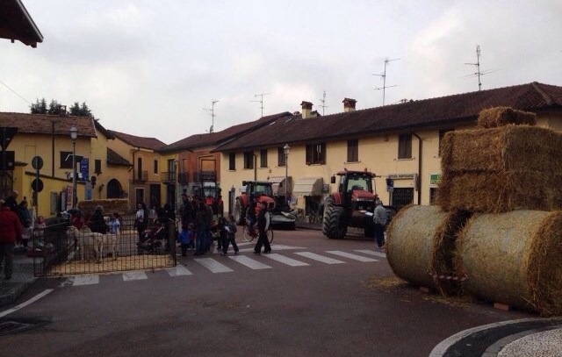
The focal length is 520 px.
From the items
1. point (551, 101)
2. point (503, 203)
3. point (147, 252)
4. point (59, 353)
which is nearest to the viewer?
point (59, 353)

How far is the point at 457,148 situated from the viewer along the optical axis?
30.1ft

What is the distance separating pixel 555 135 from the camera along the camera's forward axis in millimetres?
8914

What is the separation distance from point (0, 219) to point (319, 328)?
24.1 feet

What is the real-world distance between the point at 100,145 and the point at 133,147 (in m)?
11.0

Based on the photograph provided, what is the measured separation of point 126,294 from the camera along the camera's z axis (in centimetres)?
953

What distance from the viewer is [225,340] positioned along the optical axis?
20.9 feet

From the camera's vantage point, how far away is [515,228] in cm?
775

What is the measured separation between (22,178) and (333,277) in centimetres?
1705

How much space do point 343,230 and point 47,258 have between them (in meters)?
12.0

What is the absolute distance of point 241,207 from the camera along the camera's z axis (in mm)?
29750

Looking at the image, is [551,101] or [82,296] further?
[551,101]

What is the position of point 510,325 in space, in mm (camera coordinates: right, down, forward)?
(3093, 1987, 6992)

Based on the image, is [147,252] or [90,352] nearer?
[90,352]

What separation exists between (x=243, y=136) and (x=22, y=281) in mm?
36951

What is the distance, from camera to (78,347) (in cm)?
615

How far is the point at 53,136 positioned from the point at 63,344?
126ft

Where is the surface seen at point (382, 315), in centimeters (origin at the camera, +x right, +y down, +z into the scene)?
(150, 203, 770)

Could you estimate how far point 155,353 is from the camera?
19.3 ft

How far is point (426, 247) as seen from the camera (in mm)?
9031

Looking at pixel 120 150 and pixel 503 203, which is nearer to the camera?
pixel 503 203

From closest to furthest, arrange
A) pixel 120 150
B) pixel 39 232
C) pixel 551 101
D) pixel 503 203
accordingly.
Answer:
pixel 503 203 → pixel 39 232 → pixel 551 101 → pixel 120 150

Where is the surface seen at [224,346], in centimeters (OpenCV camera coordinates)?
(-67, 198, 611)
